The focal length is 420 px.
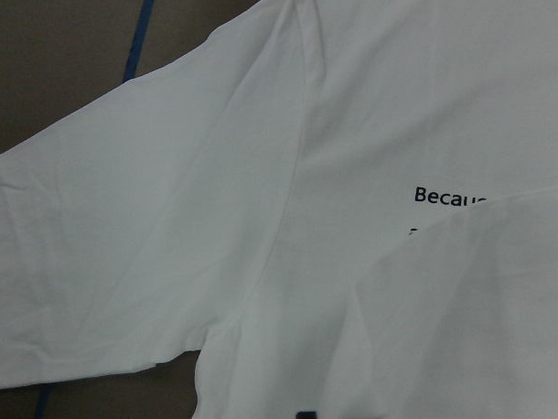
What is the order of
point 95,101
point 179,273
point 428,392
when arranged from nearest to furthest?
1. point 428,392
2. point 179,273
3. point 95,101

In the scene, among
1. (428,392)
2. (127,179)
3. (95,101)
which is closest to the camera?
(428,392)

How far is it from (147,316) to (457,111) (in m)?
0.236

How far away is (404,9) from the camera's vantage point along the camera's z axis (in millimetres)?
272

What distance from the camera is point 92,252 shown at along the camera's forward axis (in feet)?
1.011

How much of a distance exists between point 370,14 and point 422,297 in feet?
0.606

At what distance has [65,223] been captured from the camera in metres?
0.320

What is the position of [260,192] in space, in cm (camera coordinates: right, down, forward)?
(-1.2, -1.1, 27.7)

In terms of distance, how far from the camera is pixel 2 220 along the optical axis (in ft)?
1.116

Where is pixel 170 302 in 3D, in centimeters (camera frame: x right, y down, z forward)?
(-7.2, 6.1, 28.0)

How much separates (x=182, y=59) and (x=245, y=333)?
0.202 metres

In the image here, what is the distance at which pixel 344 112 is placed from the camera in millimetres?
271

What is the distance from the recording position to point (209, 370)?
262 mm

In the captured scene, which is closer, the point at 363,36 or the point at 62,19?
the point at 363,36

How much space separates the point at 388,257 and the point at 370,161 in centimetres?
6.0

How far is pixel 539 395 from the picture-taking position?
0.685ft

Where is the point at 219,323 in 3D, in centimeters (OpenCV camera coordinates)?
(-3.7, 7.2, 26.7)

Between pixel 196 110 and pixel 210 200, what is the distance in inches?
2.71

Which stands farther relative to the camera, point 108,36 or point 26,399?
point 108,36

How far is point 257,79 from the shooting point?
29.4 cm

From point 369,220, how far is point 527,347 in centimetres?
10.5

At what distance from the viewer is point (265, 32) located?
0.299 metres

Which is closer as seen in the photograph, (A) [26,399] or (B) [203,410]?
(B) [203,410]
